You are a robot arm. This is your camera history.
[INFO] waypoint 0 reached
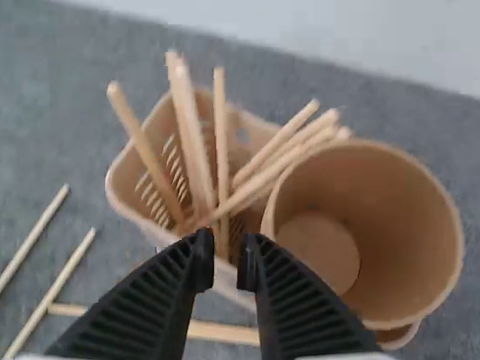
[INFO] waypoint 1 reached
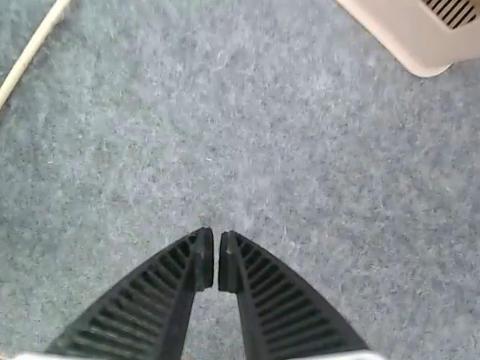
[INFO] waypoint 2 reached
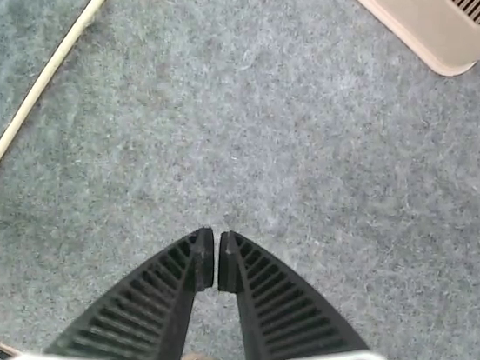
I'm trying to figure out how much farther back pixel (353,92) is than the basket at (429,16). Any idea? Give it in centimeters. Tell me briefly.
Just about 4 cm.
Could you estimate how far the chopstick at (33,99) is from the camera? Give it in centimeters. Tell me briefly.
25 cm, roughly.
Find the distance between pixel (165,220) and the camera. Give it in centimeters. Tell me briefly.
It's 25 cm away.
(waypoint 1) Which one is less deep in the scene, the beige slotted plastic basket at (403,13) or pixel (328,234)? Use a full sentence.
The nearer one is the beige slotted plastic basket at (403,13).
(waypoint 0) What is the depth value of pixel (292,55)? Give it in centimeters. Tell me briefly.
I'd estimate 41 cm.
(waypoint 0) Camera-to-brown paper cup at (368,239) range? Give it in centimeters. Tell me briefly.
Around 21 cm.
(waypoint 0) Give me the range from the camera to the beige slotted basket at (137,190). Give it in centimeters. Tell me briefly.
20 cm or so.
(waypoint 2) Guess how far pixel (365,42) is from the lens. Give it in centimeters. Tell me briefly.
Looks like 25 cm.
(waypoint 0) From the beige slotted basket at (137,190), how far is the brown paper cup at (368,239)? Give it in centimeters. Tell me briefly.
Approximately 13 cm.
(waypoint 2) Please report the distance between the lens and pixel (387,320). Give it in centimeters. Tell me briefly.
It's roughly 26 cm from the lens.
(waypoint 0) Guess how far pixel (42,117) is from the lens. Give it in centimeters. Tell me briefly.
I'd estimate 36 cm.
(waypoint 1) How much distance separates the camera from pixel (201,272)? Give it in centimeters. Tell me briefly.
The camera is 12 cm from pixel (201,272).
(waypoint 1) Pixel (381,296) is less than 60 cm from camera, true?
yes
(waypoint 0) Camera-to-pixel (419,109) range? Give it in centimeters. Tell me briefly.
Estimated at 40 cm.
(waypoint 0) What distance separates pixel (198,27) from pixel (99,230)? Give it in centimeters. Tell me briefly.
About 23 cm, straight-line.
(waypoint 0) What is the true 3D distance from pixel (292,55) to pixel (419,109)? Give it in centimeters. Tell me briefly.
It comes to 14 cm.
